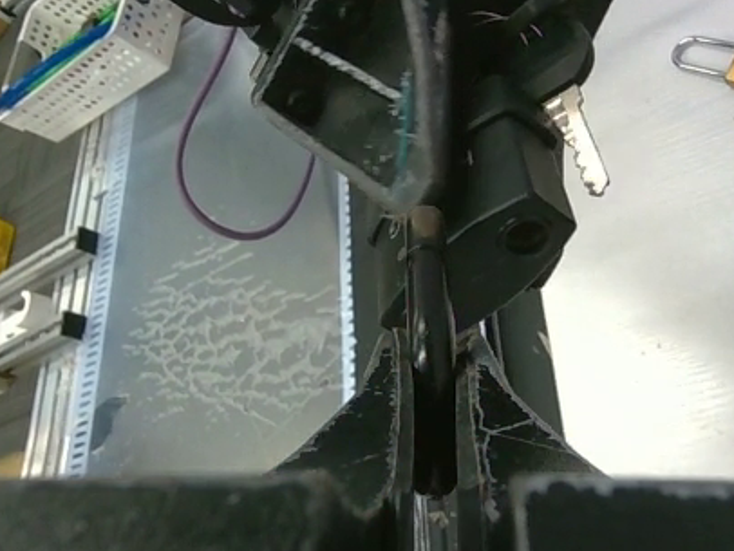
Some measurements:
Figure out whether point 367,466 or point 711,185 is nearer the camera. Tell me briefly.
Looks like point 367,466.

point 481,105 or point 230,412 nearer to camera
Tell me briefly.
Point 481,105.

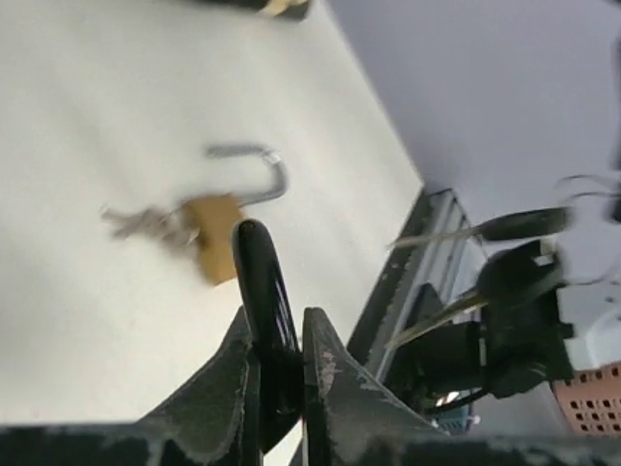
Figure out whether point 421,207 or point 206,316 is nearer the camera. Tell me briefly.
Looks like point 206,316.

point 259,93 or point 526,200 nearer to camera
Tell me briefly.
Point 259,93.

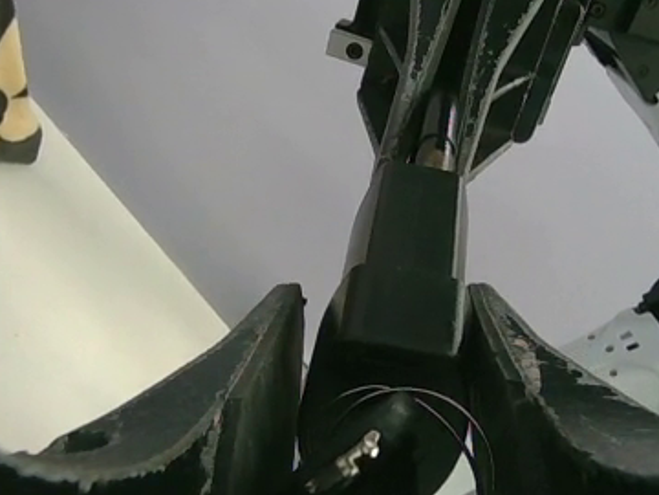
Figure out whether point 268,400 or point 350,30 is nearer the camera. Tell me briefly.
Looks like point 268,400.

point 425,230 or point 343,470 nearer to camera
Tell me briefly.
Point 343,470.

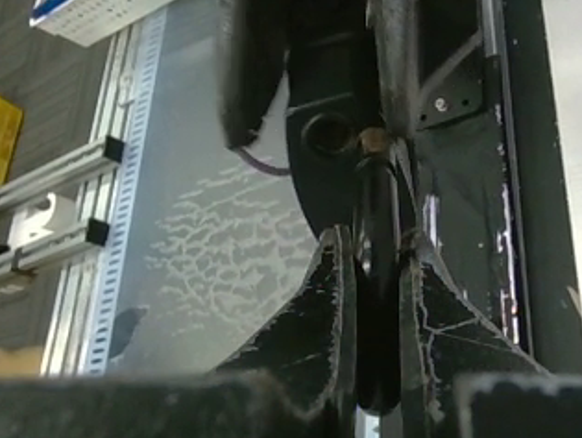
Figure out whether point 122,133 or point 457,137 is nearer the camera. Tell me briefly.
Looks like point 457,137.

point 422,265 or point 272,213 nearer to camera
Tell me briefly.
Point 422,265.

